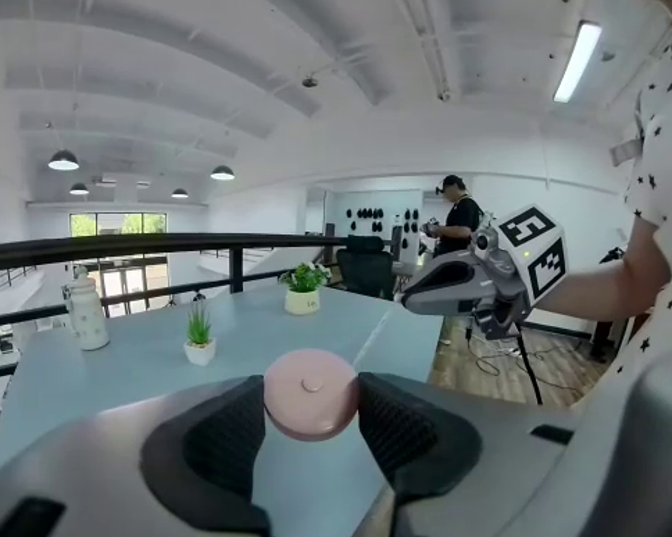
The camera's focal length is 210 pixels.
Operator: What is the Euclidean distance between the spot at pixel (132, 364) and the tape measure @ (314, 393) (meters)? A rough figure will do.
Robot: approximately 0.5 m
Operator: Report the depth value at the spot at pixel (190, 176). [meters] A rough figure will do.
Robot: approximately 5.3 m
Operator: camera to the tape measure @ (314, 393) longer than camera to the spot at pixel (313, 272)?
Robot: nope
